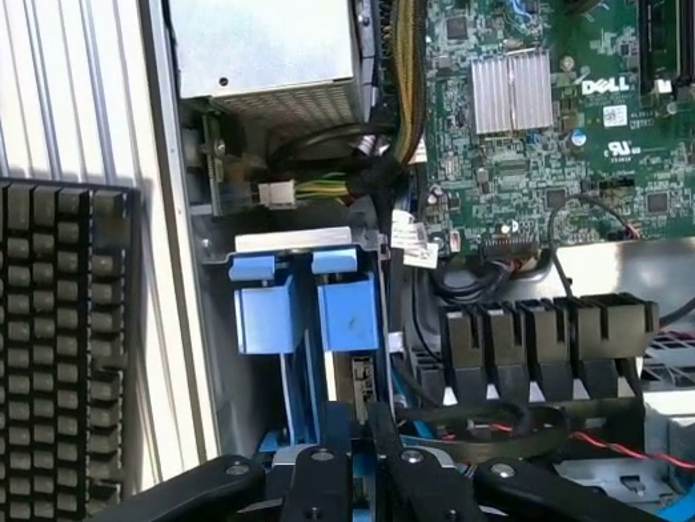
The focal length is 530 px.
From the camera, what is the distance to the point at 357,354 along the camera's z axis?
0.685 feet

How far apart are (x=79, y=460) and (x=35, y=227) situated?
6.55 inches

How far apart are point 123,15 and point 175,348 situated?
0.24m

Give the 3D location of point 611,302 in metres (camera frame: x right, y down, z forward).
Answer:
(0.130, 0.021, 0.266)

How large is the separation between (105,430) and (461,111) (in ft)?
1.04

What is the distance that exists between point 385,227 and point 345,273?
96 mm

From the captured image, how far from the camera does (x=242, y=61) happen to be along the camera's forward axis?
0.18 meters

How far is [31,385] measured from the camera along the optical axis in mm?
352

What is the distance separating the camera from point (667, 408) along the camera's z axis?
0.26 meters

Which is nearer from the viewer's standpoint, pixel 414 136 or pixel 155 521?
pixel 155 521

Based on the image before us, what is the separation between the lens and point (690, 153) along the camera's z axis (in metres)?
0.32

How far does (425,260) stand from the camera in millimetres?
277

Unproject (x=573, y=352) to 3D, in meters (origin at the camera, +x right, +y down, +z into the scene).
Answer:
(0.111, 0.045, 0.264)

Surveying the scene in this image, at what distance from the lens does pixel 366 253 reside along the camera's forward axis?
0.20m

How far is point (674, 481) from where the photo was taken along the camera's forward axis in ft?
0.83

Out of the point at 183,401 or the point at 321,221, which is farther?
the point at 183,401

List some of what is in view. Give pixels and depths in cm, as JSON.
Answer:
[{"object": "disk", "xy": [358, 381], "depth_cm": 21.1}, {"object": "motherboard", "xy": [583, 64], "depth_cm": 31.4}, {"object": "keyboard", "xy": [39, 358], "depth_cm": 34.7}]

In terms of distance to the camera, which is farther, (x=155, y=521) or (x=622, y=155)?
(x=622, y=155)
